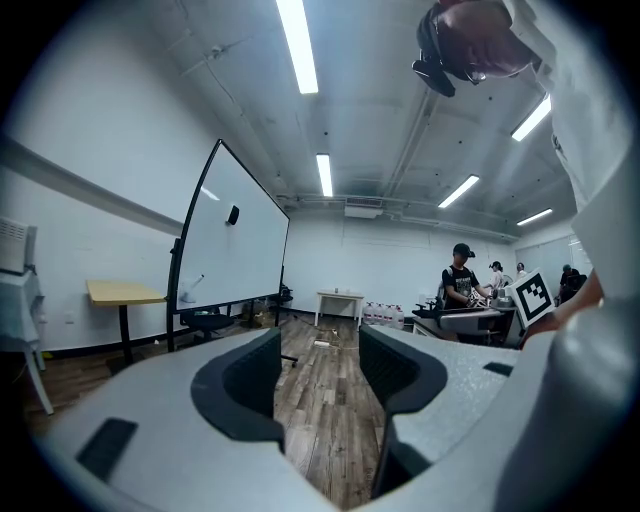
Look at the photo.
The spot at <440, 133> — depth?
5.9 ft
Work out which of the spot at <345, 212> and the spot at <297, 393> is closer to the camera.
the spot at <297, 393>
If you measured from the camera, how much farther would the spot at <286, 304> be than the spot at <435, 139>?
7.5 ft
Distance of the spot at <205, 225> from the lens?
2.1 ft
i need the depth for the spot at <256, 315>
9.8 ft
